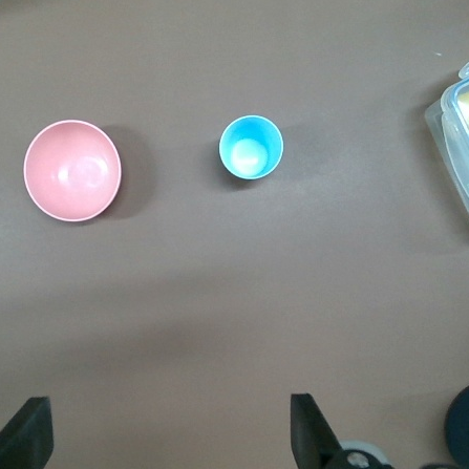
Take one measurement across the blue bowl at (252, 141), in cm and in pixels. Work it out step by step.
Real size ≈ 8.6 cm
Edge pixels: (251, 115), (251, 178)
Apparent size = 178 - 115 = 63 px
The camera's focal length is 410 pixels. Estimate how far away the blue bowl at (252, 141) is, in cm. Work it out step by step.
Depth = focal length × real size / apparent size = 410 × 8.6 / 63 = 56.0 cm
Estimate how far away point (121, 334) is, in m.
0.61
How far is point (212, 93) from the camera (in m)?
0.57
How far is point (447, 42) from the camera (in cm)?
53.1
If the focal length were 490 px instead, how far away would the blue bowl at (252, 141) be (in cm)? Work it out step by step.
Depth = focal length × real size / apparent size = 490 × 8.6 / 63 = 66.9 cm
